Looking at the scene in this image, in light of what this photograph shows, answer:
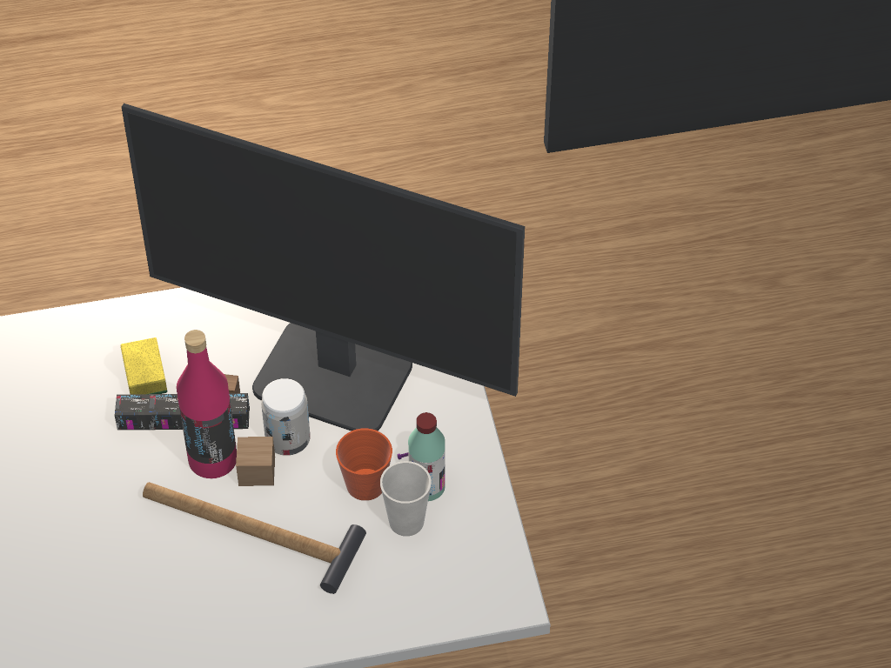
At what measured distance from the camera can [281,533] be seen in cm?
320.2

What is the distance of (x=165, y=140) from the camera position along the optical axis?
3112 millimetres

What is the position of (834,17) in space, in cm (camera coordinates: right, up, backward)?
(79.9, 65.1, -442.0)

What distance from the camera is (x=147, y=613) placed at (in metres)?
3.15

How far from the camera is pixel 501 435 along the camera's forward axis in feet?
13.48

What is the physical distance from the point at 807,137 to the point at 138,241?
1.43 meters

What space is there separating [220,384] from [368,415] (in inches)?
11.70

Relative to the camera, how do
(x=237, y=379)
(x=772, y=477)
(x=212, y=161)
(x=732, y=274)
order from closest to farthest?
(x=212, y=161) < (x=237, y=379) < (x=772, y=477) < (x=732, y=274)

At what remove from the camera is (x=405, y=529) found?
3209 millimetres

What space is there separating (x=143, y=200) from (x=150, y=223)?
49 mm

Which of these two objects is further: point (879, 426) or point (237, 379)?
point (879, 426)

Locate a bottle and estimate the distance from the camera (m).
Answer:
[429, 451], 3.171 m

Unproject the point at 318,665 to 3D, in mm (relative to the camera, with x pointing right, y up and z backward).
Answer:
(-182, -478, -3093)

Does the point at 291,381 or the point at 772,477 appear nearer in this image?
the point at 291,381

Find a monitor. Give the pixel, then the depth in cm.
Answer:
[330, 266], 318.5 cm

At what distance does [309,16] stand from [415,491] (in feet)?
6.16

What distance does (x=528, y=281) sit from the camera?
14.262 ft

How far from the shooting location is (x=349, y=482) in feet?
10.60

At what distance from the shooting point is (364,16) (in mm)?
4825
